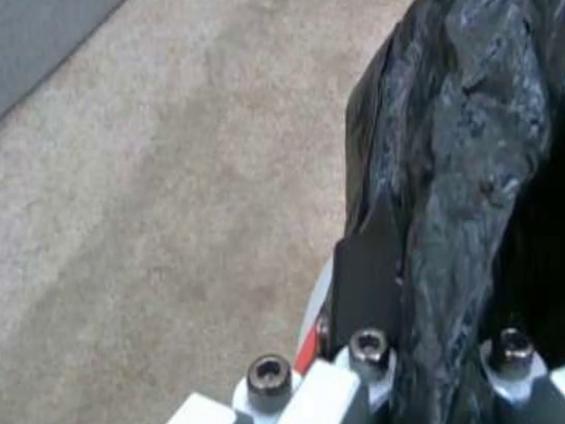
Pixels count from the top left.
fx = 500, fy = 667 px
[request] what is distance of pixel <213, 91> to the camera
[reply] 24 inches.
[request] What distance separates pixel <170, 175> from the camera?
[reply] 21 inches.
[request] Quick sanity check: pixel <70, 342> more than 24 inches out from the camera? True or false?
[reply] False.
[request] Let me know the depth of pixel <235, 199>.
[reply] 21 inches.
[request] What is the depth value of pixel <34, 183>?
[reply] 21 inches.
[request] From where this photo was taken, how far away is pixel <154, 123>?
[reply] 23 inches.
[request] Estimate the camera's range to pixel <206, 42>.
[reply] 25 inches.
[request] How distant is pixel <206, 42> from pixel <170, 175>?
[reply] 7 inches.
